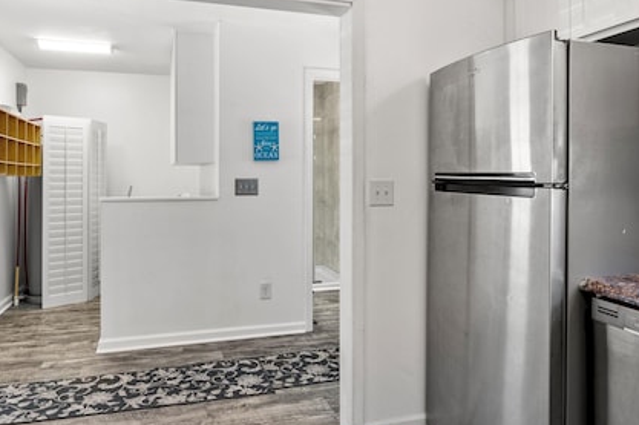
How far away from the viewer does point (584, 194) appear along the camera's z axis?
169 centimetres

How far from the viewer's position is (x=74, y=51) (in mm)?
4421

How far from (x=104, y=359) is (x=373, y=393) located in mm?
1991

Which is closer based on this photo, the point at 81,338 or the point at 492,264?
the point at 492,264

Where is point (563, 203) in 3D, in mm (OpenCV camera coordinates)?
(837, -33, 1674)

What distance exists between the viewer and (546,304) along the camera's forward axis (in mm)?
1680

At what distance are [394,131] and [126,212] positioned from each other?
2.17 m

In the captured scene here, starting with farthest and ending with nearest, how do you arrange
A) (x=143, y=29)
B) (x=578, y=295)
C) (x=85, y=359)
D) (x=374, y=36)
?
(x=143, y=29)
(x=85, y=359)
(x=374, y=36)
(x=578, y=295)

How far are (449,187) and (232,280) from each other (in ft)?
6.96

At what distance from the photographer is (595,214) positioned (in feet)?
5.61

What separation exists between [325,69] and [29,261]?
364 centimetres

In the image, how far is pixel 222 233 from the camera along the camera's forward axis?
145 inches

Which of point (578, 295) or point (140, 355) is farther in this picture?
point (140, 355)

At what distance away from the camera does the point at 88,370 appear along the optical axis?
303 centimetres

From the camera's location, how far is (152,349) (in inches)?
135

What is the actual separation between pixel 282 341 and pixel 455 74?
7.99 ft

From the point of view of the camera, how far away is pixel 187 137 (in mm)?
3794

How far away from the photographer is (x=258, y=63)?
377 cm

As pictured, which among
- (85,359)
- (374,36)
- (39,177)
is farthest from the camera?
(39,177)

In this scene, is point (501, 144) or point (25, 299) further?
point (25, 299)

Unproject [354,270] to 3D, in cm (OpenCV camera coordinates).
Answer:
(16, 28, 226)

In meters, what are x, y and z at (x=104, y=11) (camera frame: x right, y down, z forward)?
(-1.63, -1.53, 3.44)

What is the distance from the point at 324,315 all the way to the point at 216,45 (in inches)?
101
